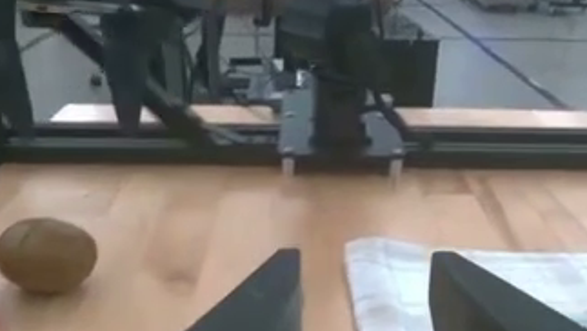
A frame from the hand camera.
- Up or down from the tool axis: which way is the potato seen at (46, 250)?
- Down.
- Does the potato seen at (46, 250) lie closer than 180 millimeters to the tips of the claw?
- No.
